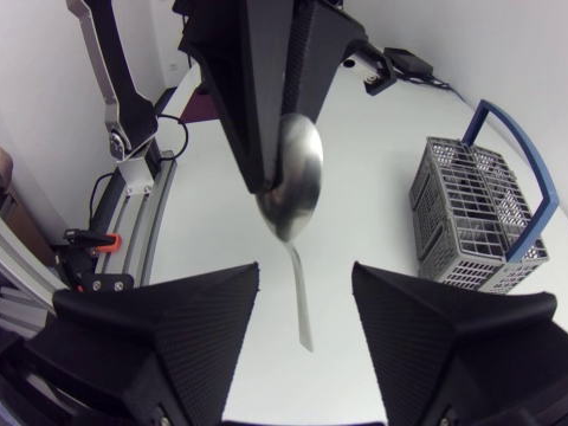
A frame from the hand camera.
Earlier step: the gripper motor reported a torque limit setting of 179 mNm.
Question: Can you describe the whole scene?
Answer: A shiny metal spoon is held by a dark gripper over a white work surface, while two more black gripper fingers reach in from the bottom of the view. A slotted basket with a raised handle stands on the right. On the left there are metal rails, cables and a small black and orange clamp-like item.

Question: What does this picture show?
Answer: A black gripper holds a metal spoon above a white table, with a plastic basket standing to the right.

Question: Depth to the point at 295,386, please. (Unit: centimetres) Return JSON.
Answer: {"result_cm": 25.9}

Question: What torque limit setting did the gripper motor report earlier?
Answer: The gripper motor reported a torque limit setting of 179 mNm.

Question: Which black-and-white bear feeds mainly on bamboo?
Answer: The giant panda

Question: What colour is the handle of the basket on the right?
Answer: Blue

